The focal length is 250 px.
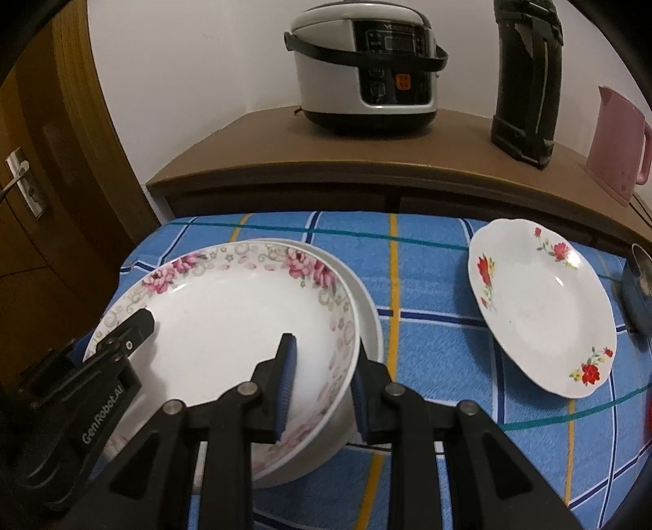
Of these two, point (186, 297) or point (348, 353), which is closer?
point (348, 353)

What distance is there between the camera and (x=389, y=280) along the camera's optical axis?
191mm

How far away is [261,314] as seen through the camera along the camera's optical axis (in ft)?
0.53

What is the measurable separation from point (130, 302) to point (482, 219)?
0.36 meters

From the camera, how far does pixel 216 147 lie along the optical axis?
1.175ft

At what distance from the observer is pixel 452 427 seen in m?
0.06

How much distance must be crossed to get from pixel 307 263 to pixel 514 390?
170 mm

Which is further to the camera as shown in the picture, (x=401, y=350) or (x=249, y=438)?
(x=401, y=350)

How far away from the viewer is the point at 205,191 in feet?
1.04

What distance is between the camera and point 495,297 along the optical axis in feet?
0.52

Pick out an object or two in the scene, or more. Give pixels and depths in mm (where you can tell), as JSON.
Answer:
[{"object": "pink kettle", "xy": [619, 142]}, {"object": "plain white plate", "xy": [368, 314], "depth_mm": 166}, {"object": "flowered plate", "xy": [228, 318], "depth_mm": 163}, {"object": "black flask", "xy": [525, 82]}, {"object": "red-flowered plate", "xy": [541, 306]}, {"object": "rice cooker", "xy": [366, 65]}]

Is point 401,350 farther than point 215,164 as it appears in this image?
No

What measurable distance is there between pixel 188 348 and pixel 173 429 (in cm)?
10.5

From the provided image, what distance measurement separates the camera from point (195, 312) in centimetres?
16.8

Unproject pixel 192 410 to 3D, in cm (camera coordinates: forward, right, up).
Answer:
(6.7, -4.2, -4.3)

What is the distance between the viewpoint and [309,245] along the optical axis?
214 millimetres

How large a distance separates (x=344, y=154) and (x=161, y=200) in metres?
0.32

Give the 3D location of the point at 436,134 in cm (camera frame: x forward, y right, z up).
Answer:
(29.8, 17.8, 21.7)
